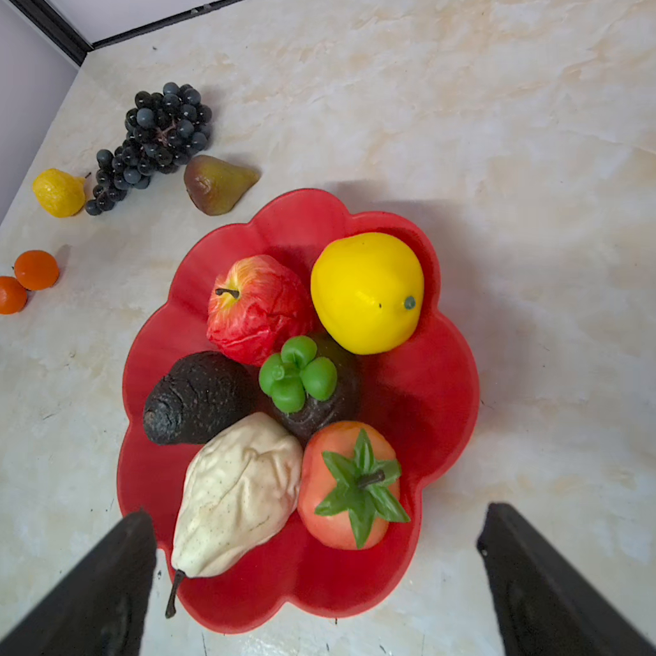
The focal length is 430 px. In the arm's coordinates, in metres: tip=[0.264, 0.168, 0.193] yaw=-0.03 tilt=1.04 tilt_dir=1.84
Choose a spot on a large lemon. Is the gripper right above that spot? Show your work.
Large lemon: at (365, 286)
Spot straight below the gripper: (467, 542)
Offset right in the image ~ -0.020 m
Offset up in the image ~ 0.111 m
Image right, in the arm's axes = (cos(yaw), sin(yaw)) = (cos(-0.03), sin(-0.03)) = (1.000, -0.030)
Image up, in the arm's axes = (-sin(yaw), cos(yaw)) = (0.030, 1.000)
Move = offset right * image right + offset up * image up = -0.020 * (1.000, -0.030) + 0.111 * (0.030, 1.000) = (-0.017, 0.112) m
New position = tip + move = (0.264, 0.168) + (-0.017, 0.112) = (0.247, 0.280) m
Length of the move = sqrt((-0.017)**2 + 0.112**2) = 0.113 m
Lined up (within 0.02 m)? 0.113 >= 0.02, so no
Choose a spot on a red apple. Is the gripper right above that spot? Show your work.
Red apple: at (260, 308)
Spot straight below the gripper: (467, 542)
Offset right in the image ~ -0.097 m
Offset up in the image ~ 0.121 m
Image right, in the arm's axes = (cos(yaw), sin(yaw)) = (cos(-0.03), sin(-0.03)) = (1.000, -0.030)
Image up, in the arm's axes = (-sin(yaw), cos(yaw)) = (0.030, 1.000)
Move = offset right * image right + offset up * image up = -0.097 * (1.000, -0.030) + 0.121 * (0.030, 1.000) = (-0.093, 0.124) m
New position = tip + move = (0.264, 0.168) + (-0.093, 0.124) = (0.171, 0.292) m
Length of the move = sqrt((-0.093)**2 + 0.124**2) = 0.155 m
Lined up (within 0.02 m)? 0.155 >= 0.02, so no
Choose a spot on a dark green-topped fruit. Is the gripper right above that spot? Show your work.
Dark green-topped fruit: at (204, 395)
Spot straight below the gripper: (467, 542)
Offset right in the image ~ -0.140 m
Offset up in the image ~ 0.076 m
Image right, in the arm's axes = (cos(yaw), sin(yaw)) = (cos(-0.03), sin(-0.03)) = (1.000, -0.030)
Image up, in the arm's axes = (-sin(yaw), cos(yaw)) = (0.030, 1.000)
Move = offset right * image right + offset up * image up = -0.140 * (1.000, -0.030) + 0.076 * (0.030, 1.000) = (-0.138, 0.080) m
New position = tip + move = (0.264, 0.168) + (-0.138, 0.080) = (0.126, 0.248) m
Length of the move = sqrt((-0.138)**2 + 0.080**2) = 0.160 m
Lined up (within 0.02 m)? 0.160 >= 0.02, so no
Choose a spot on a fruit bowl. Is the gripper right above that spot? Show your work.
Fruit bowl: at (421, 380)
Spot straight below the gripper: (467, 542)
Offset right in the image ~ -0.010 m
Offset up in the image ~ 0.081 m
Image right, in the arm's axes = (cos(yaw), sin(yaw)) = (cos(-0.03), sin(-0.03)) = (1.000, -0.030)
Image up, in the arm's axes = (-sin(yaw), cos(yaw)) = (0.030, 1.000)
Move = offset right * image right + offset up * image up = -0.010 * (1.000, -0.030) + 0.081 * (0.030, 1.000) = (-0.008, 0.081) m
New position = tip + move = (0.264, 0.168) + (-0.008, 0.081) = (0.256, 0.249) m
Length of the move = sqrt((-0.008)**2 + 0.081**2) = 0.081 m
Lined up (within 0.02 m)? 0.081 >= 0.02, so no
